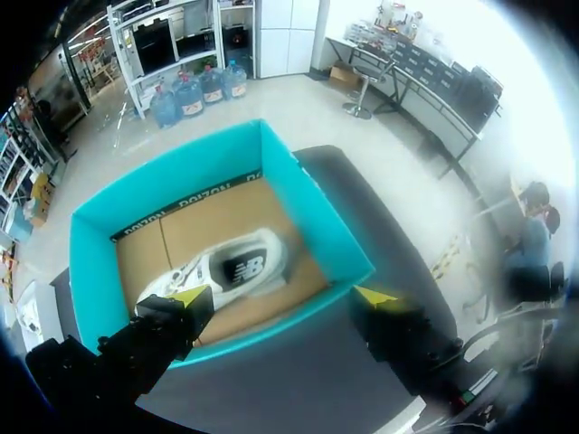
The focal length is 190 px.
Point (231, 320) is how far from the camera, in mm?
284 mm
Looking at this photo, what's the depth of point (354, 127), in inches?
70.0 in
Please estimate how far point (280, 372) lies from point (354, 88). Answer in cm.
296.8 cm
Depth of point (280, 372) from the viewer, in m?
0.252 m
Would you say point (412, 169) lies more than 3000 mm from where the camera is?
no
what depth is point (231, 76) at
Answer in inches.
62.9 in
